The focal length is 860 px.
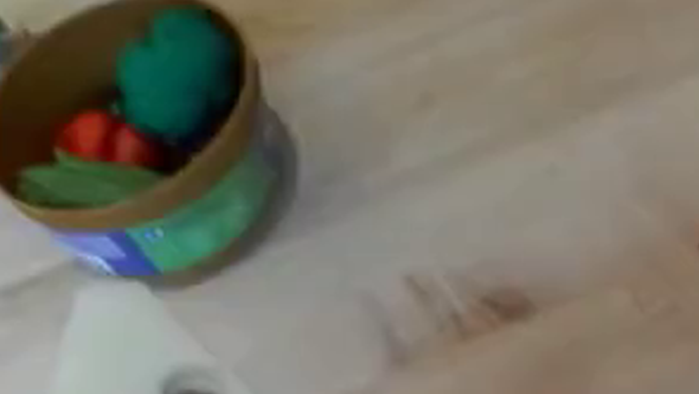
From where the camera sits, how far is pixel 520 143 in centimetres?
46.4

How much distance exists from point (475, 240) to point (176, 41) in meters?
0.177

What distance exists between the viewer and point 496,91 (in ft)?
1.595

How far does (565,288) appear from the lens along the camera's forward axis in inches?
16.32

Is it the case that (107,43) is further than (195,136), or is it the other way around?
(107,43)

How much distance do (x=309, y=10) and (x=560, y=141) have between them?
0.188 metres

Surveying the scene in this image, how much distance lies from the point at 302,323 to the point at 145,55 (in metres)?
0.152

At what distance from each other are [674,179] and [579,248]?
0.061 metres

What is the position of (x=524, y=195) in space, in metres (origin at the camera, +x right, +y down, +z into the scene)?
(0.089, -0.001, 0.445)

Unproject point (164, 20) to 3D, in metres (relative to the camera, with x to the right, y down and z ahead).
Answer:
(-0.091, -0.087, 0.418)

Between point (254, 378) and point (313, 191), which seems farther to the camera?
point (313, 191)

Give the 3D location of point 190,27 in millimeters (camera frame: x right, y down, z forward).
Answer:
(-77, -82, 413)

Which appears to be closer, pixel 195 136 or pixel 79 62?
pixel 195 136

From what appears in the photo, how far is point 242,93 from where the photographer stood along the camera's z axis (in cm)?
42.3

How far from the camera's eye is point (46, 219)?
0.380 meters

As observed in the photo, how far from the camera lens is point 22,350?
45.4 cm

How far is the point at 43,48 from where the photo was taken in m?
0.444

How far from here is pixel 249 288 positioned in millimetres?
448

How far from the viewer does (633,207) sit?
0.430 metres

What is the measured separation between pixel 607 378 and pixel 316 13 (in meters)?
0.288

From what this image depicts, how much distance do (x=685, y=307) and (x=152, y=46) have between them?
275mm
